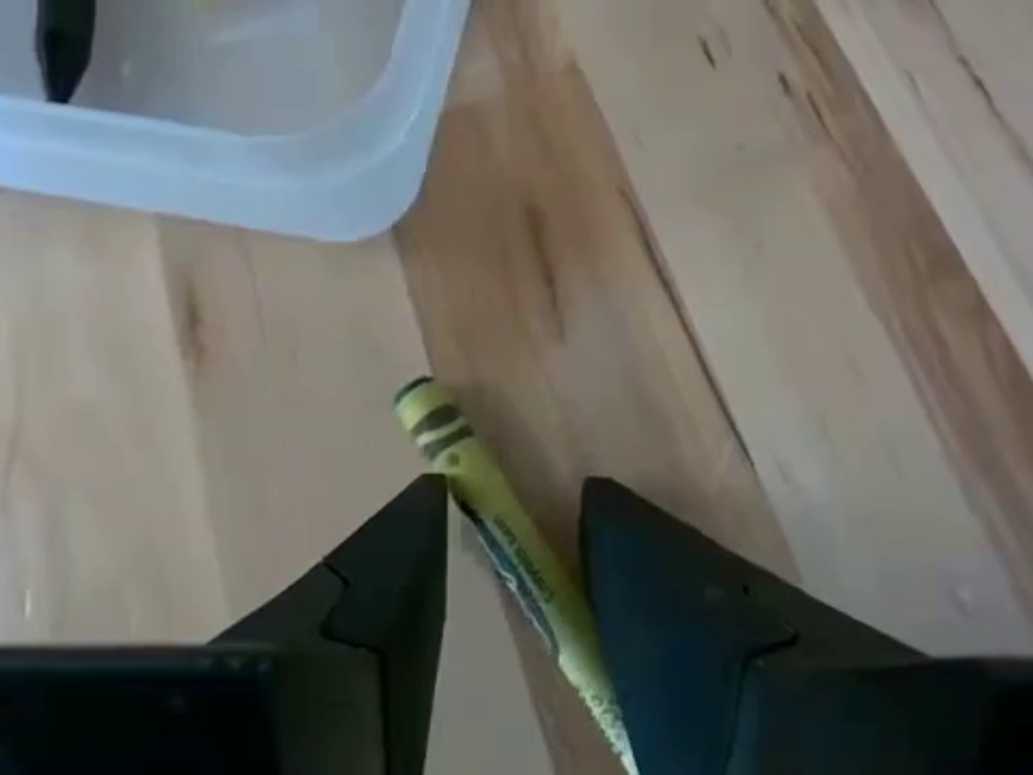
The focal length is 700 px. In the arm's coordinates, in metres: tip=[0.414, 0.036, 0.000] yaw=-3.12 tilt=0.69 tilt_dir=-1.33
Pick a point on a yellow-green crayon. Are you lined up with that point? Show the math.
Yellow-green crayon: at (465, 463)
Where the gripper would land if it went straight down: (529, 518)
Error right in the image ≈ -0.009 m
Error up in the image ≈ 0.008 m
Image right, in the arm's axes = (cos(yaw), sin(yaw)) = (cos(-3.12), sin(-3.12)) = (-1.000, -0.022)
Image up, in the arm's axes = (-sin(yaw), cos(yaw)) = (0.022, -1.000)
Move = error right × image right + error up × image up = -0.009 × (-1.000, -0.022) + 0.008 × (0.022, -1.000) = (0.009, -0.008) m
Goal = tip + move = (0.414, 0.036) + (0.009, -0.008) = (0.423, 0.028) m
Distance to move = √(0.009² + (-0.008)²) = 0.012 m
Lined up (within 0.02 m)? 0.012 < 0.02, so yes
